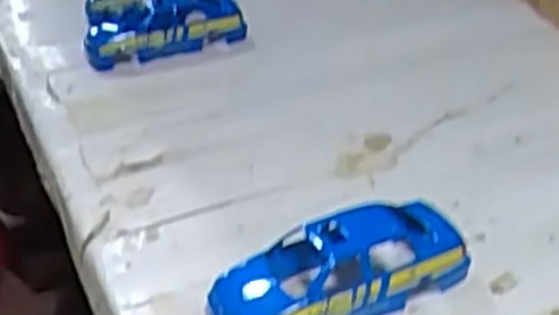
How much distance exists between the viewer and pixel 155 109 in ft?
2.069

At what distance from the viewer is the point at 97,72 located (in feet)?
2.272

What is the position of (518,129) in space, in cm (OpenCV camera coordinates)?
(15.4, -1.8, 56.7)

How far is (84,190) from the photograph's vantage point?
54.2cm

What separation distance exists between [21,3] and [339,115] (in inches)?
15.57

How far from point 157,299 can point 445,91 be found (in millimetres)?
262

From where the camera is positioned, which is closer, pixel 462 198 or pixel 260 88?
pixel 462 198

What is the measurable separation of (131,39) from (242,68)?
0.095 metres

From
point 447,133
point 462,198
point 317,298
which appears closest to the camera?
point 317,298

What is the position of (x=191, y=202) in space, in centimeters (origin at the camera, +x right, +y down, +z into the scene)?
(-5.2, 2.7, 52.0)

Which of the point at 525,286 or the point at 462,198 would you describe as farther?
the point at 462,198

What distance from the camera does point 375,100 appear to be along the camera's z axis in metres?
0.605

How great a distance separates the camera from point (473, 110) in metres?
0.587

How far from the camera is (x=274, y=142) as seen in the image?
567 millimetres

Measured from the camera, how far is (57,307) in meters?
0.696

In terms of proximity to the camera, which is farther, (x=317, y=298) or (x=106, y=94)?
(x=106, y=94)

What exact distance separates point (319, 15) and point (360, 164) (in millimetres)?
221

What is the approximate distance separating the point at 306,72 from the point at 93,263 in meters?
0.239

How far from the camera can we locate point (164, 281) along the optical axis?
1.534 ft

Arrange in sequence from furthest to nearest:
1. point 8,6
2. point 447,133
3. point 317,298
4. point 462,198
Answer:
1. point 8,6
2. point 447,133
3. point 462,198
4. point 317,298

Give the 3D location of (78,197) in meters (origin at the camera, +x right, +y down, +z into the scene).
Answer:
(-0.122, 0.024, 0.539)

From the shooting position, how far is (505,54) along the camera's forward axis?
64.7cm

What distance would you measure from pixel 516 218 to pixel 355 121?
0.463 feet
